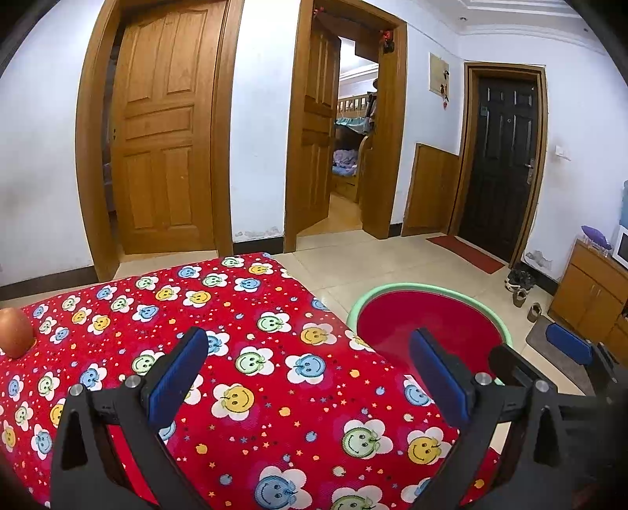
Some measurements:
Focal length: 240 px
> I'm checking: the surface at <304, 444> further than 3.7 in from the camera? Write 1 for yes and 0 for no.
1
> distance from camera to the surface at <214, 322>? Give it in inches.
10 in.
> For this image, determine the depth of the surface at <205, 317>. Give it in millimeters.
Roughly 258 mm.
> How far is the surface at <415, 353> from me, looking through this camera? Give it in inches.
Looks like 4 in.
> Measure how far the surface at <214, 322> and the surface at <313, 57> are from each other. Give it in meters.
About 2.09 m apart.
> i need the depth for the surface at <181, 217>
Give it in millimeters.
About 1493 mm from the camera.
